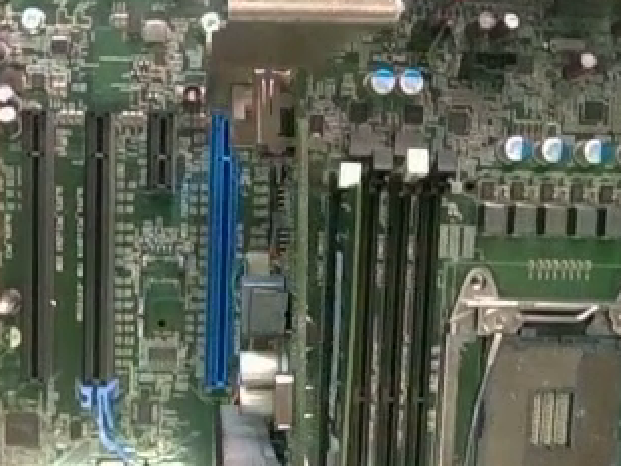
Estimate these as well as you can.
Q1. Please tell me the depth of the processor socket seen at (557, 408) as seen from the camera. (Unit: m) A rough figure will do.
A1. 0.28

Q2. Please tell me the depth of the point at (488, 257) as seen from the camera. (Unit: m) A rough figure will do.
A2. 0.28

Q3. Please tell me the depth of the point at (392, 59) as seen from the camera. (Unit: m) A rough figure will do.
A3. 0.27

Q4. Please tell me the depth of the point at (557, 408) as seen from the camera. (Unit: m) A rough figure will do.
A4. 0.28

